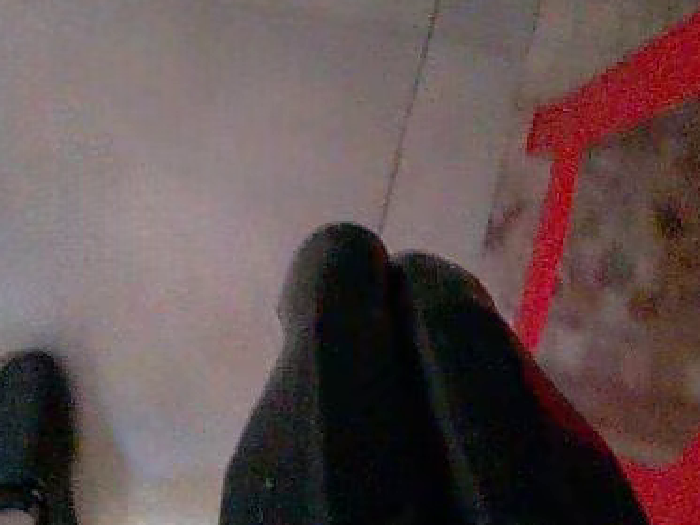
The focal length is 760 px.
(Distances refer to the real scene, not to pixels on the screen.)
Measured point to point, pixel column 685, row 312 and pixel column 361, row 299 are twenty-three inches apart.
Looking at pixel column 381, row 70 and pixel column 361, row 299, what sits nearer the lens is pixel column 361, row 299.
The depth of pixel column 563, row 105 is twenty-three inches.
From the camera's viewpoint, the closer of pixel column 517, row 38 and pixel column 593, row 445 is pixel column 593, row 445.
Along the camera's viewing axis, pixel column 685, row 312 is twenty-three inches out.
